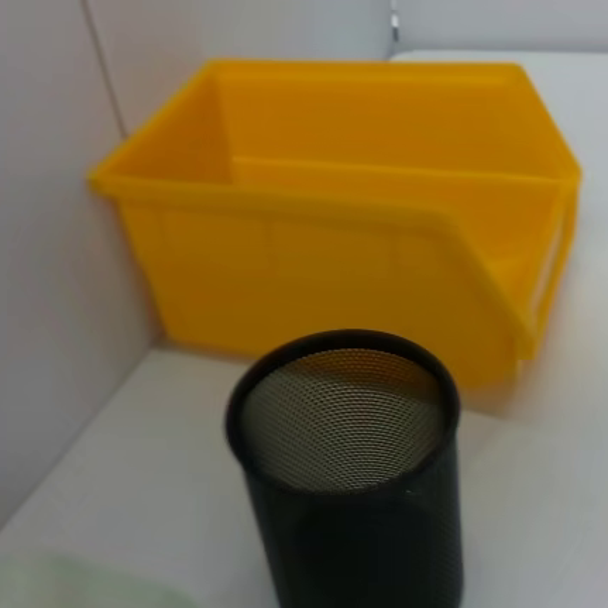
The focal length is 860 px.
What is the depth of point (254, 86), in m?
0.508
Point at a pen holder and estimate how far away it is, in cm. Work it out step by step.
Pixel: (347, 519)
Edge pixels: (250, 499), (458, 494)
Size in the image = √((458 - 250)² + (499 - 494)²) = 208 px
Real size ≈ 7.4 cm
Distance from the camera = focal length × real size / size in the image = 860 × 7.4 / 208 = 30.6 cm
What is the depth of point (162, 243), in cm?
44.8
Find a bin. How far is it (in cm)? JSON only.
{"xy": [347, 210], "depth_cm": 37.7}
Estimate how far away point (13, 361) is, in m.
0.410
